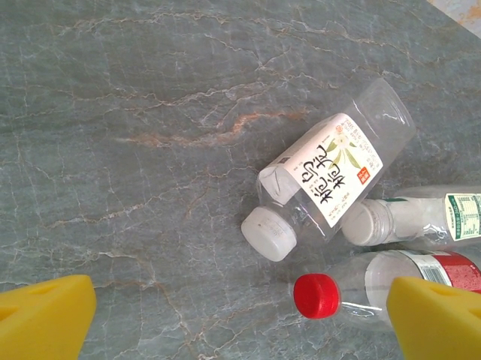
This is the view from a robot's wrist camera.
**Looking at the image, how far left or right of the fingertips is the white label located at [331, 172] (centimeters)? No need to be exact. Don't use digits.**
right seven centimetres

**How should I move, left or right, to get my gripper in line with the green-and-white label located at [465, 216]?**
right

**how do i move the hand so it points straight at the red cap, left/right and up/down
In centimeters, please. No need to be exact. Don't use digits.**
right five centimetres and down nine centimetres

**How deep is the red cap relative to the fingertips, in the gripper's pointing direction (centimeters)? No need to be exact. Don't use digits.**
eight centimetres

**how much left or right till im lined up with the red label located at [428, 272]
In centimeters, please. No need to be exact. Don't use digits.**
right sixteen centimetres

